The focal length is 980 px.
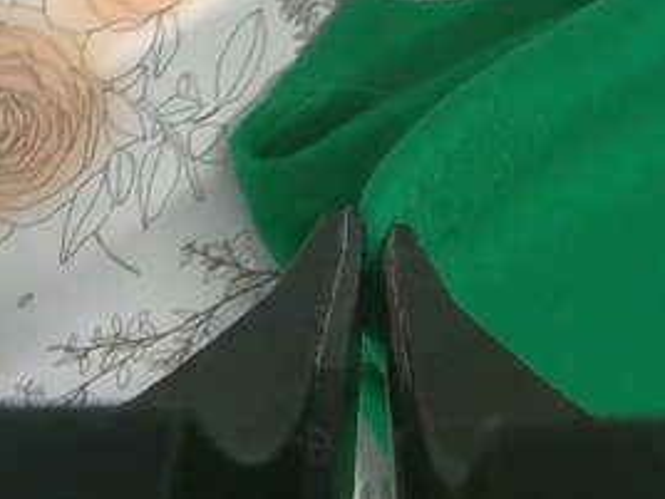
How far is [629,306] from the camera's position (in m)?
0.234

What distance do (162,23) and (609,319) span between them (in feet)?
0.406

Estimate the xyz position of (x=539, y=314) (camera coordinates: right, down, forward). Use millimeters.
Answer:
(47, 14, 222)

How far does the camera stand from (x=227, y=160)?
0.672 feet

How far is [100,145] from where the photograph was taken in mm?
194

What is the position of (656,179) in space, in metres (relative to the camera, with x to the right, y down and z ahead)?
(0.075, -0.016, 0.223)

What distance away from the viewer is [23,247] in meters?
0.193

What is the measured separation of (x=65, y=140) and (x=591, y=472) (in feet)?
0.561

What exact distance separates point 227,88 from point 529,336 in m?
0.087

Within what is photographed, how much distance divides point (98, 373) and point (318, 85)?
7.4cm

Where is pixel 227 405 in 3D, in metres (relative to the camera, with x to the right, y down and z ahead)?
(-0.008, 0.012, 0.081)

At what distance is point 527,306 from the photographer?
0.220 m

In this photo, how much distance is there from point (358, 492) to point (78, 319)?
0.109m

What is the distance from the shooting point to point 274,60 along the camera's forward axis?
8.01 inches

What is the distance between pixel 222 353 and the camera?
95 millimetres

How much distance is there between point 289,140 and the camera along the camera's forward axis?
203 millimetres

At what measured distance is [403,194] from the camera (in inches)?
6.70

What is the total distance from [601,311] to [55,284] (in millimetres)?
123
